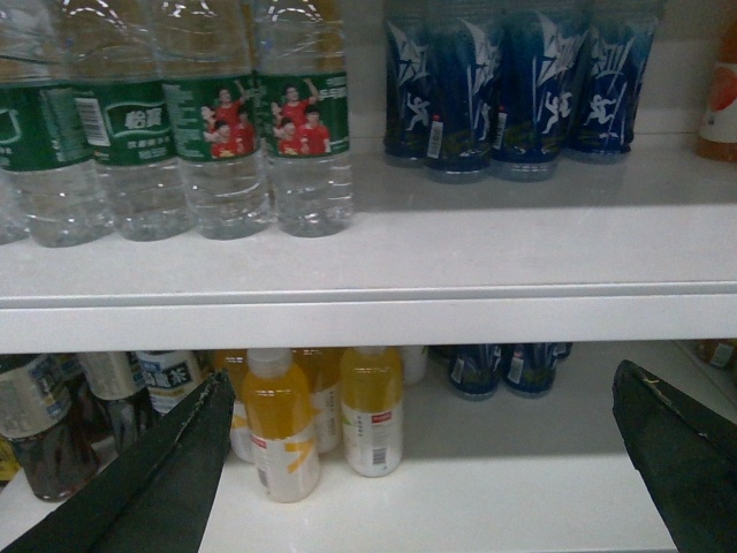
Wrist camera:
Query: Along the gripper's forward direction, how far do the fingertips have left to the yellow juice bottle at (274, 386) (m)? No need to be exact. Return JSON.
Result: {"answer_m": 0.24}
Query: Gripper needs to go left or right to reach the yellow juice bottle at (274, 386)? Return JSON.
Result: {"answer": "left"}
